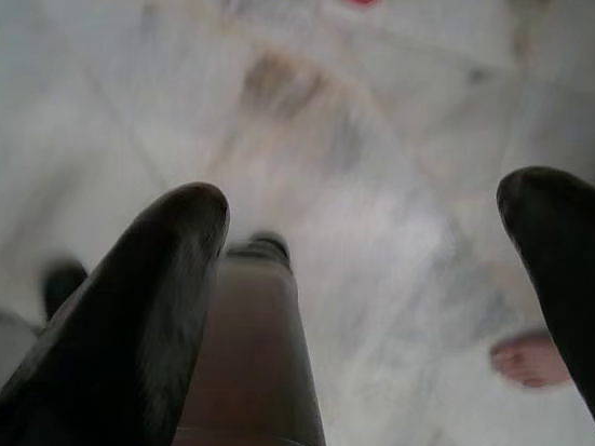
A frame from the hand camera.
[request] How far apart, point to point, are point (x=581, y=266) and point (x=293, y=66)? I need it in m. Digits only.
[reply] 0.59
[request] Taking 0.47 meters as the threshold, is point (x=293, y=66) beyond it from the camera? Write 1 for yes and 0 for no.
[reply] 1
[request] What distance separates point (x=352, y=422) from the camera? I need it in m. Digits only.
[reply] 0.67
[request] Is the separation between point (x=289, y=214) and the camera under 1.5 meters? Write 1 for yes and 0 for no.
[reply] 1
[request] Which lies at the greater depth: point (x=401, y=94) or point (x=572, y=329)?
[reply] point (x=401, y=94)
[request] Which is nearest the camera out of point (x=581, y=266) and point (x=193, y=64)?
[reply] point (x=581, y=266)
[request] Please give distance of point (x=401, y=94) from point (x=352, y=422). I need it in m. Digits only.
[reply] 0.50
